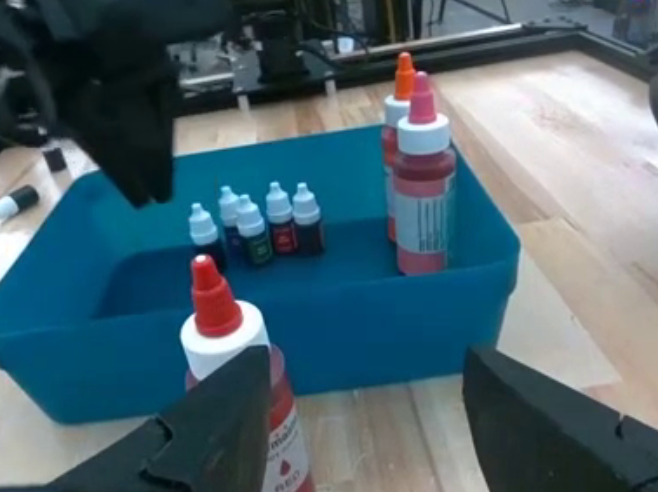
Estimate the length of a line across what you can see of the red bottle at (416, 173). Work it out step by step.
Physical size: about 3.2 cm
Edges: (394, 173), (453, 173)
Apparent size = 453 - 394 = 59 px
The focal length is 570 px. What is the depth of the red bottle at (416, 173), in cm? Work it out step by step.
Distance from the camera = focal length * physical size / apparent size = 570 * 3.2 / 59 = 30.9 cm
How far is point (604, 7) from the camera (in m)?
3.201
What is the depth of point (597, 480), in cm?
6.5
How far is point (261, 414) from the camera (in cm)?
9.3
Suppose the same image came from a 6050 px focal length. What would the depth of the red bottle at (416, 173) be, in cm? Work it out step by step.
Distance from the camera = focal length * physical size / apparent size = 6050 * 3.2 / 59 = 328.1 cm
